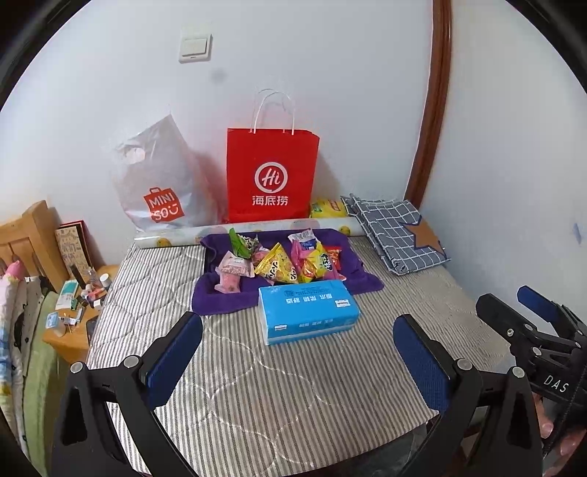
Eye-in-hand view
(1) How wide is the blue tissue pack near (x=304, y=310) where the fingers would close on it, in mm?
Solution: 93 mm
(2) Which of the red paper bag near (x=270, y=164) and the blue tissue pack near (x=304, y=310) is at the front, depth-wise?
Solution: the blue tissue pack
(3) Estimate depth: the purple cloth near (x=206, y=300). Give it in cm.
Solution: 37.0 cm
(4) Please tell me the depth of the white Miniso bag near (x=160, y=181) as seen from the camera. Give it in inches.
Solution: 17.1 in
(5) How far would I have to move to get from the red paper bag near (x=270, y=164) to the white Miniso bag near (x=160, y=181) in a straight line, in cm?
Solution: 27.5 cm
